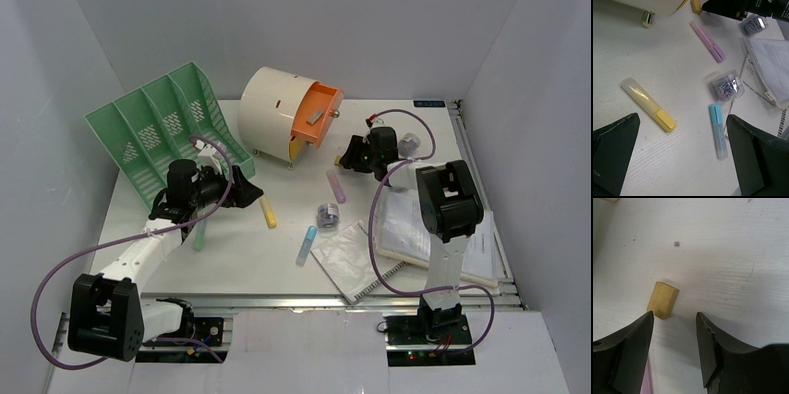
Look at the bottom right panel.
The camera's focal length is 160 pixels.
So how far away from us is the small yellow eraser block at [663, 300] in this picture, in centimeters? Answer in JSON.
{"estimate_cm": 15.5}

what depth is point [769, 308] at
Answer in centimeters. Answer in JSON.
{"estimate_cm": 13.0}

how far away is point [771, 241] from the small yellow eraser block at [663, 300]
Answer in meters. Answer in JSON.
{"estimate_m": 0.105}

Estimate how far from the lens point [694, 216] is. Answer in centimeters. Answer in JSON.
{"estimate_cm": 15.3}

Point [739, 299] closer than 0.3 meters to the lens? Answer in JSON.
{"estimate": true}

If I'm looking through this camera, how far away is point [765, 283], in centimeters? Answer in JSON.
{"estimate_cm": 13.1}

